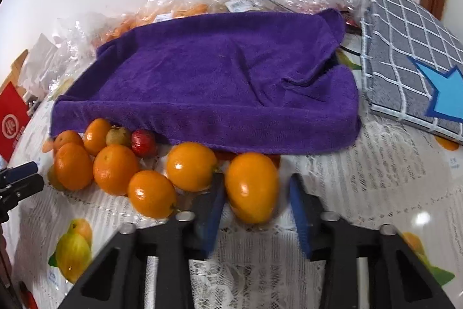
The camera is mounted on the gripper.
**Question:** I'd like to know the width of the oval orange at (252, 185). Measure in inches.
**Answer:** 1.1 in

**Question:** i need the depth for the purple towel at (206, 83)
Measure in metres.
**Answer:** 0.196 m

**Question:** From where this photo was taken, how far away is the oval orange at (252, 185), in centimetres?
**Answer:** 9.9 cm

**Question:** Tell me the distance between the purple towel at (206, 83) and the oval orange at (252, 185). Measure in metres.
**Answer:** 0.133 m

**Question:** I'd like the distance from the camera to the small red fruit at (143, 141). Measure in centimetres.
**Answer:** 13.4 cm

